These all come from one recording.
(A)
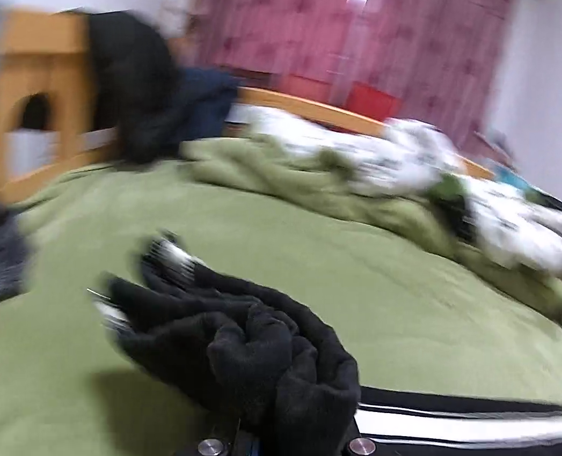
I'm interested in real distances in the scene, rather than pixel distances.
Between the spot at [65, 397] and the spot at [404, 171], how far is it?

31.4 inches

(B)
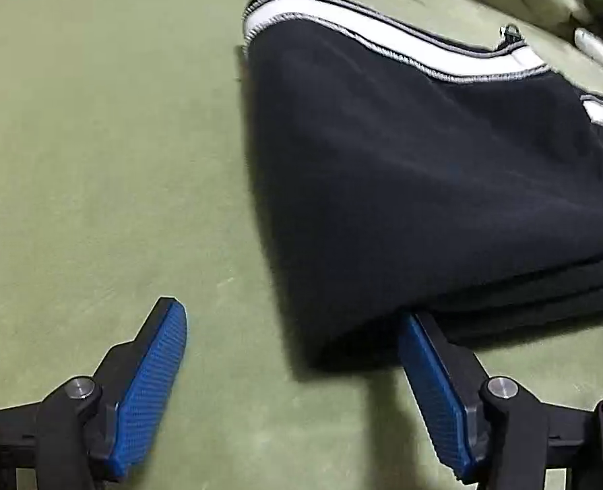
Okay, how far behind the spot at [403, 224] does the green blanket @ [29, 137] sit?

1.6 inches

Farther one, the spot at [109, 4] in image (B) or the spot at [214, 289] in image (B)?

The spot at [109, 4] in image (B)

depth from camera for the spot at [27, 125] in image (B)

7.3 inches

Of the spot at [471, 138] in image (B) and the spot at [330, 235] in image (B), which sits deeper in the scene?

The spot at [471, 138] in image (B)

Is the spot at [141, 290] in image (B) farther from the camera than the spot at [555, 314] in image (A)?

No

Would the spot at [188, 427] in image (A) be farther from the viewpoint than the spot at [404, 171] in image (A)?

No

